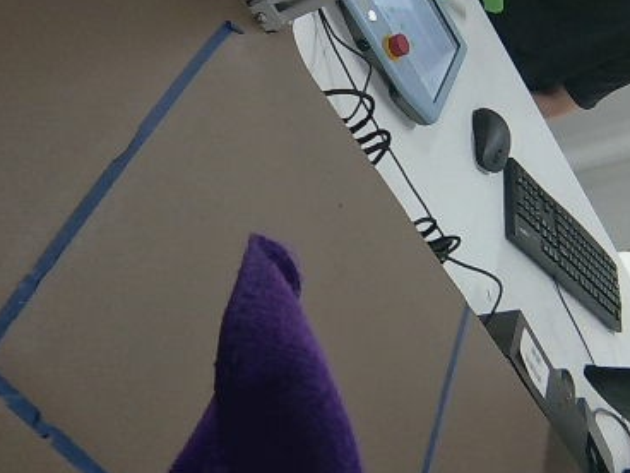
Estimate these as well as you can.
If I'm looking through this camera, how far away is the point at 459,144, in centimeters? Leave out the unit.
106.2
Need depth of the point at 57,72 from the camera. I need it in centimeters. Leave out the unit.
47.4
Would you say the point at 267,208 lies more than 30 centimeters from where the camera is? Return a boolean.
true
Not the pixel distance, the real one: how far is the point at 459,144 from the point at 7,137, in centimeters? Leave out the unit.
72.6
